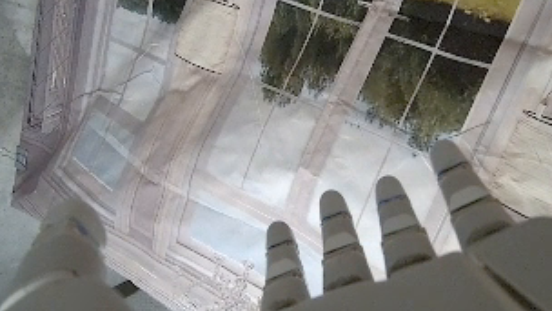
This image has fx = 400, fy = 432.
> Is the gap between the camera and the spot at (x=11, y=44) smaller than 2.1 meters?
Yes.
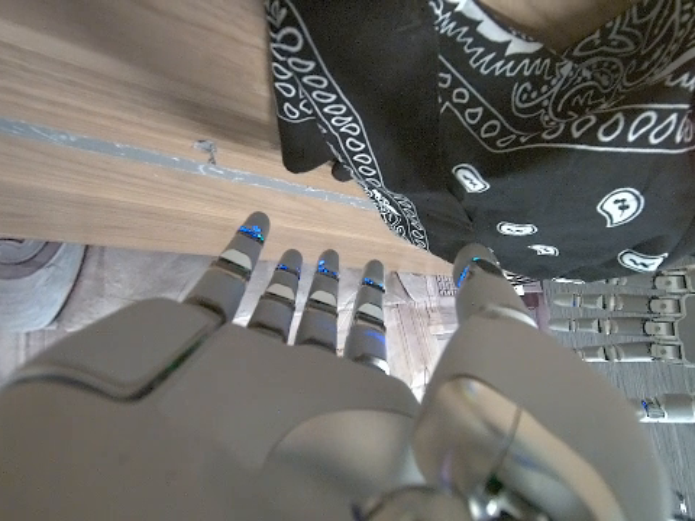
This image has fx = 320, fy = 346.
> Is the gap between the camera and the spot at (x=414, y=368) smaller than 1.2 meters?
Yes.
